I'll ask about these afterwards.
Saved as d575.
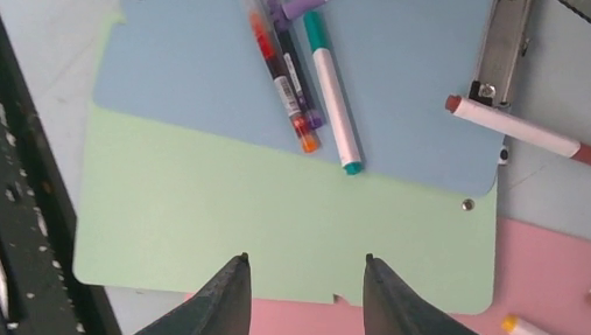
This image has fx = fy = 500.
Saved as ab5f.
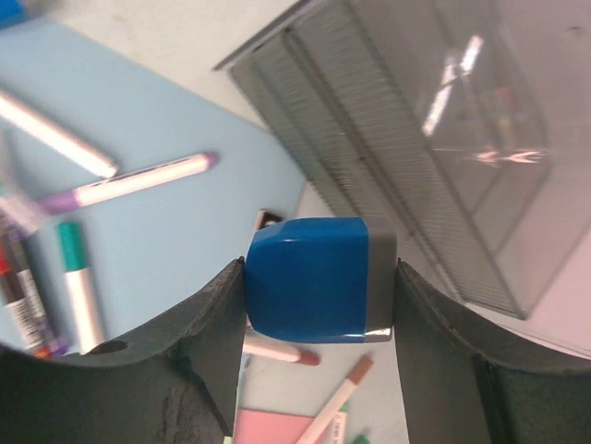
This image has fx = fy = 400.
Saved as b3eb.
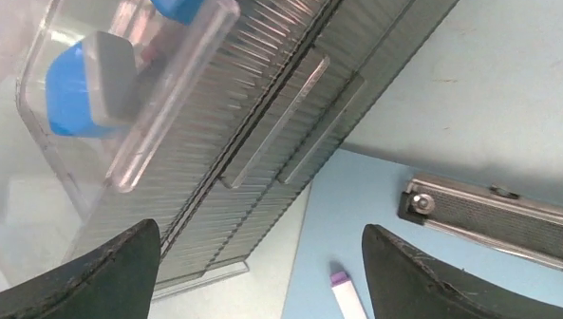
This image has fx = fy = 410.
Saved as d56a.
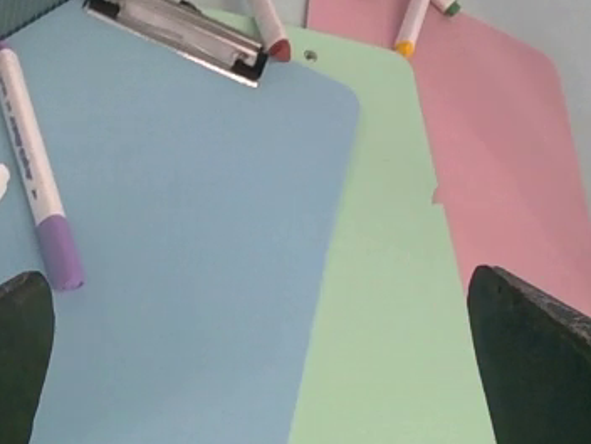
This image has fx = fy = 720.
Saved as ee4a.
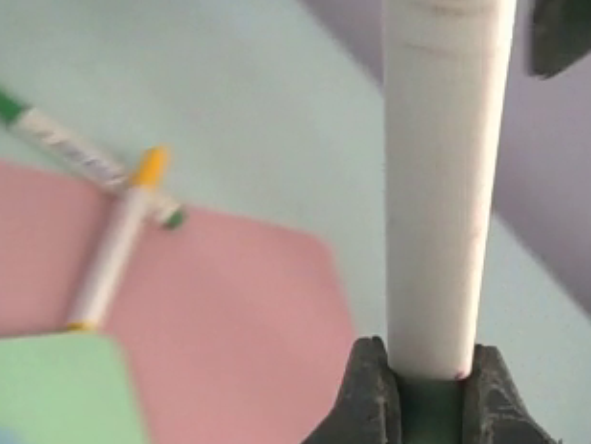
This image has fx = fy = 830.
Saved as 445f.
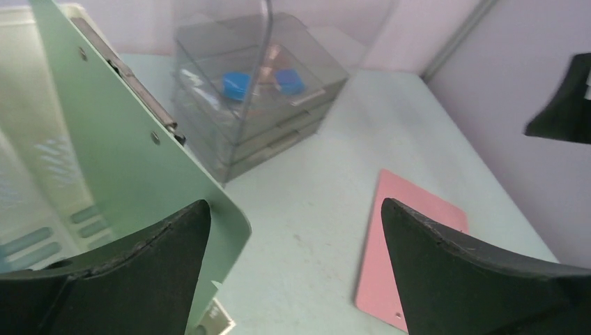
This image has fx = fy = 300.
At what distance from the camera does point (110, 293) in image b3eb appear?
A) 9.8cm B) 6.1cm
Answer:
A) 9.8cm
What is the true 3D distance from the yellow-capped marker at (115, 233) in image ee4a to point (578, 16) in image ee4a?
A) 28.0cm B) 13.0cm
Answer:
A) 28.0cm
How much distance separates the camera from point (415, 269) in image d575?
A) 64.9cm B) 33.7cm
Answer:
B) 33.7cm
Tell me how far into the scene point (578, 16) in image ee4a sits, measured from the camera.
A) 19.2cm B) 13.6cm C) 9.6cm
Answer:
A) 19.2cm
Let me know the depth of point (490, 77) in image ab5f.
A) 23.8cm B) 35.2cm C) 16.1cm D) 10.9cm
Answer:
B) 35.2cm
